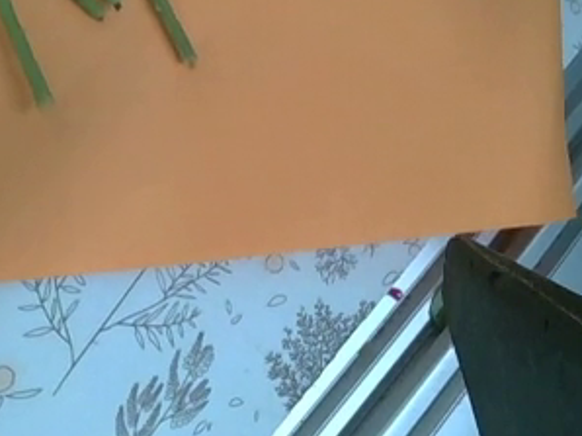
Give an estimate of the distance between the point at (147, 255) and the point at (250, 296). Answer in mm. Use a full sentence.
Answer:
The actual distance between the point at (147, 255) and the point at (250, 296) is close to 43 millimetres.
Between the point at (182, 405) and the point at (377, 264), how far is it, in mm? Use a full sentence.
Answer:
distance from the point at (377, 264) to the point at (182, 405) is roughly 96 millimetres
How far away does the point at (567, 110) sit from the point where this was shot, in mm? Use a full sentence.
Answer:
The camera sees the point at (567, 110) at a depth of 368 millimetres.
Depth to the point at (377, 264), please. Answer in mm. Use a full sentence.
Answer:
The z-distance from the camera to the point at (377, 264) is 316 millimetres.
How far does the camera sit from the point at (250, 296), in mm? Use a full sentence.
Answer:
The estimated depth of the point at (250, 296) from the camera is 291 millimetres.
